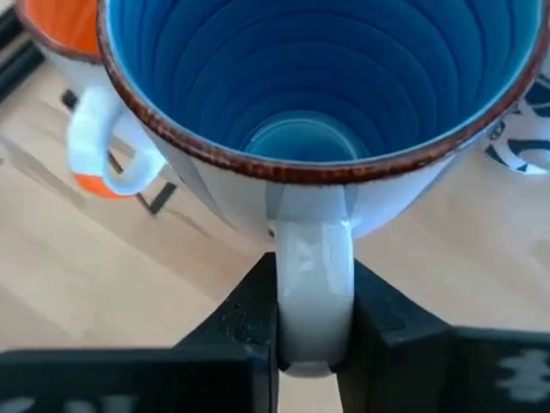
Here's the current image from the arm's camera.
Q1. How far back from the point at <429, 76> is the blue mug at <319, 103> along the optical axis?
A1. 4.4cm.

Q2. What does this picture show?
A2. A black gripper is closed around the white handle of a mug with a blue inside and a brown rim, above a light wooden surface.

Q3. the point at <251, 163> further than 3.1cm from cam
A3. Yes.

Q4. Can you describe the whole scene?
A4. A mug with a ridged blue interior, a brown rim and a white handle fills much of the view, and the black jaws of a gripper are on either side of its handle. To the upper left is another mug with an orange inside and a white handle with an orange patch, and at the right edge is part of a white item with dark blue markings. The surface below looks like pale wood.

